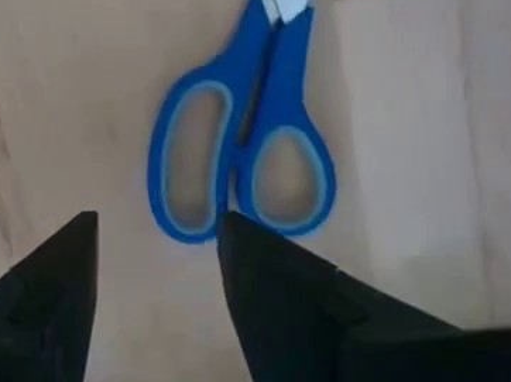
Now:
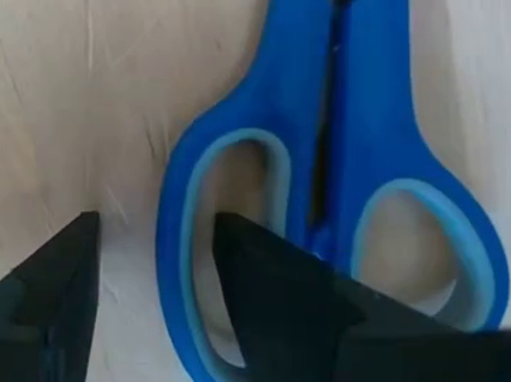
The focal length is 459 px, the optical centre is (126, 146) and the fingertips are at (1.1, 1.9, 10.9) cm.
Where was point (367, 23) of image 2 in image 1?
[287, 42]
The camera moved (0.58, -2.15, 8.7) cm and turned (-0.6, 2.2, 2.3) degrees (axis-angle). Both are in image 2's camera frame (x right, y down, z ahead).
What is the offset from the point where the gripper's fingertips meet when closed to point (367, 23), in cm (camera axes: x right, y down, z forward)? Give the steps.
In image 1: (287, 42)
Lens distortion: small
Corrected for the turn = (287, 42) rotated by (0.6, -2.2, -2.3) degrees = (264, 32)
Parallax in x = 264 − 367 = -103 px
Pixels from centre = 264 − 126 = 138 px
Depth = (focal length × move right − pixels from centre × move ahead) / parallax = (459 × 0.58 − 138 × 8.7) / (-103) = (266.22 − 1200.6) / (-103) = -934.38 / (-103) = 9.1 cm
Right of the camera = (x − centre x) × depth / focal length = (367 − 126) × 9.1 / 459 = 4.8 cm
Down from the camera = (y − centre y) × depth / focal length = (23 − 146) × 9.1 / 459 = -2.4 cm
From the fingertips = (right, down, depth) − fingertips = (4.8, -2.4, 9.1) − (1.1, 1.9, 10.9) = (3.7, -4.3, -1.8) cm
Between the fingers? no
